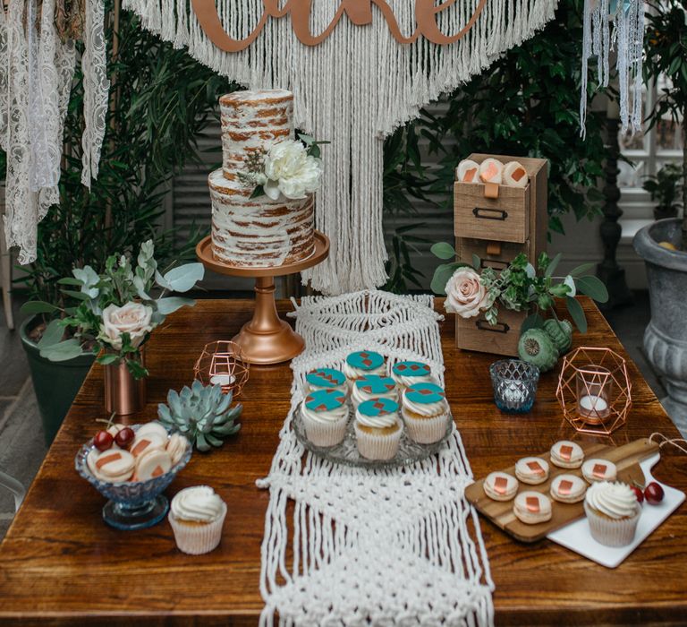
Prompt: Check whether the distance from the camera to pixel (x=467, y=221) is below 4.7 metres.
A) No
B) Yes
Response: B

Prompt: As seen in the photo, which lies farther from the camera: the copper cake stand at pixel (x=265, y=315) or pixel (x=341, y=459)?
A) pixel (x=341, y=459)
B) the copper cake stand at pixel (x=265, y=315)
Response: B

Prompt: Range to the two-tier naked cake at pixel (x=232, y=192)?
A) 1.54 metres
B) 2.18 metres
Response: B

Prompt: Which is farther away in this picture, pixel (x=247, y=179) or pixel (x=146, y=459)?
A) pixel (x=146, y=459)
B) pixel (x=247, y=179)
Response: B

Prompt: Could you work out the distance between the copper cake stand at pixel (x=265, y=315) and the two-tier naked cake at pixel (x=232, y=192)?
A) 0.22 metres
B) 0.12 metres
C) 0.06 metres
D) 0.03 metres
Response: A

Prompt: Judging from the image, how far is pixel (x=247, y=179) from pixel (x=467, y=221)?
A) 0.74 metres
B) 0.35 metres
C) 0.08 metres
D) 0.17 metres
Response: B

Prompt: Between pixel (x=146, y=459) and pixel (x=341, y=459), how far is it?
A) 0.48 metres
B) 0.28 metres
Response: B

